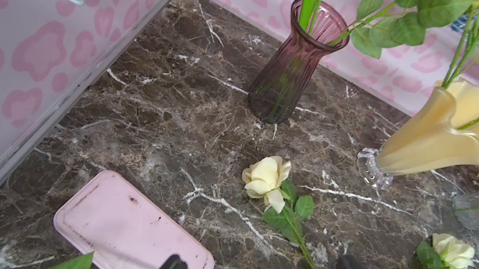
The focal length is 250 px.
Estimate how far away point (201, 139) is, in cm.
44.8
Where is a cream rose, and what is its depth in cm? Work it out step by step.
Location: (266, 175)
Endpoints: (242, 178), (280, 184)
Size in pixels = √((280 − 242)² + (184 − 178)²) = 38 px
True size ≈ 6.6 cm
Depth = focal length × true size / size in pixels = 250 × 6.6 / 38 = 43.4 cm
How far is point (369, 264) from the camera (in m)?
0.45
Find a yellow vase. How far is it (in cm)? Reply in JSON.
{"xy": [428, 145], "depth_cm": 39.9}
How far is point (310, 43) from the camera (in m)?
0.34
